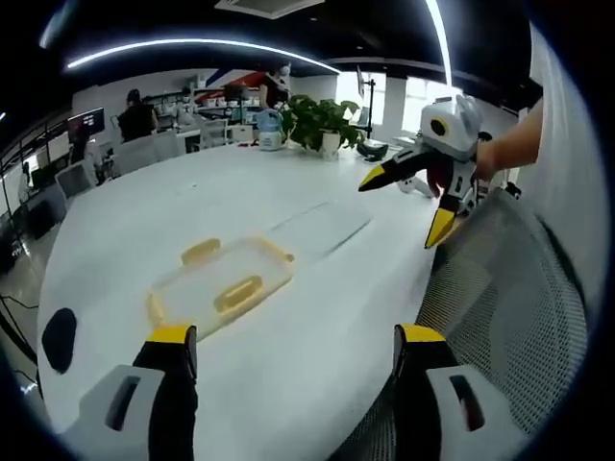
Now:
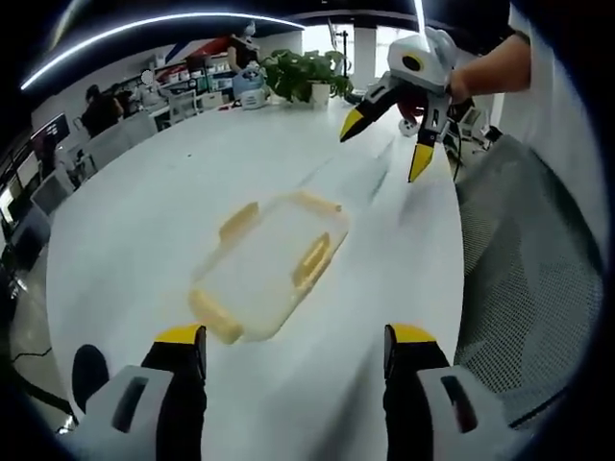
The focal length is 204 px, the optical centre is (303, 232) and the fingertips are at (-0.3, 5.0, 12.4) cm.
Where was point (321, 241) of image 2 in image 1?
[249, 281]
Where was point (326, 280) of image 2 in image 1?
[254, 314]
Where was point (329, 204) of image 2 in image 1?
[282, 252]
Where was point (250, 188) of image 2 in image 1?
[229, 225]
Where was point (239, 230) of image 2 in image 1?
[200, 259]
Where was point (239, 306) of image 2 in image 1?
[177, 314]
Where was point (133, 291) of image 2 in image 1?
[112, 283]
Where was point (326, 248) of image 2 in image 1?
[257, 288]
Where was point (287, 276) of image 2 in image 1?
[212, 302]
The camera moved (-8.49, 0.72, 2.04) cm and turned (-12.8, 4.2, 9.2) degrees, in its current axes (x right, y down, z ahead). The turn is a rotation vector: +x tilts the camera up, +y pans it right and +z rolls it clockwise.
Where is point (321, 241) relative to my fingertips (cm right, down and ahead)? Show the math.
Match in image 1: (249, 281)
Lens distortion: small
Corrected for the turn = (249, 281) rotated by (12.8, -4.2, -9.2) degrees = (240, 244)
Shift in x = 240 - 321 = -81 px
Pixels from centre = 240 - 303 = -63 px
Depth = (focal length * move right - pixels from centre * move ahead) / shift = (204 * (-8.49) - (-63) * 2.04) / (-81) = (-1731.96 - (-128.52)) / (-81) = -1603.44 / (-81) = 19.8 cm
Right of the camera = (x - centre x) * depth / focal length = (321 - 303) * 19.8 / 204 = 1.7 cm
Down from the camera = (y - centre y) * depth / focal length = (241 - 232) * 19.8 / 204 = 0.9 cm
From the fingertips = (right, down, depth) - fingertips = (1.7, 0.9, 19.8) - (-0.3, 5.0, 12.4) = (2.0, -4.1, 7.4) cm
Between the fingers? no
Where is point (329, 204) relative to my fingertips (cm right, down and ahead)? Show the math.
Match in image 1: (282, 252)
Lens distortion: small
Corrected for the turn = (282, 252) rotated by (12.8, -4.2, -9.2) degrees = (267, 211)
Shift in x = 267 - 329 = -62 px
Pixels from centre = 267 - 303 = -36 px
Depth = (focal length * move right - pixels from centre * move ahead) / shift = (204 * (-8.49) - (-36) * 2.04) / (-62) = (-1731.96 - (-73.44)) / (-62) = -1658.52 / (-62) = 26.8 cm
Right of the camera = (x - centre x) * depth / focal length = (329 - 303) * 26.8 / 204 = 3.4 cm
Down from the camera = (y - centre y) * depth / focal length = (204 - 232) * 26.8 / 204 = -3.7 cm
From the fingertips = (right, down, depth) - fingertips = (3.4, -3.7, 26.8) - (-0.3, 5.0, 12.4) = (3.7, -8.7, 14.4) cm
Between the fingers? no
